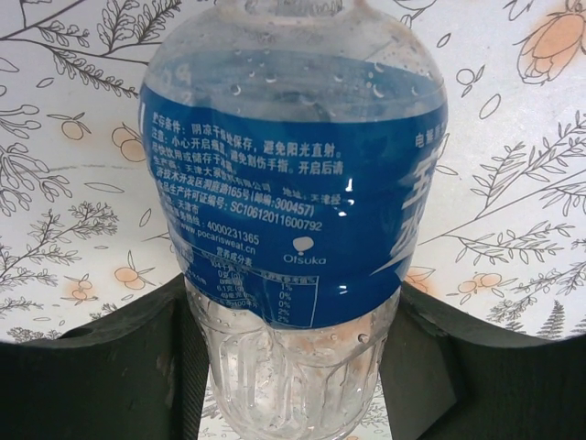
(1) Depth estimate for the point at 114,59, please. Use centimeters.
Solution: ~10.5 cm
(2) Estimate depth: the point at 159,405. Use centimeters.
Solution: ~8.1 cm
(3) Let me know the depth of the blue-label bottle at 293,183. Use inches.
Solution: ~2.4 in
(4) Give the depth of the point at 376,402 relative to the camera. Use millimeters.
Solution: ~238 mm
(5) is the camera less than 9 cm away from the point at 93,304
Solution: No
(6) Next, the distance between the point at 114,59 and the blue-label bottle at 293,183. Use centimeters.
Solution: ~8.1 cm
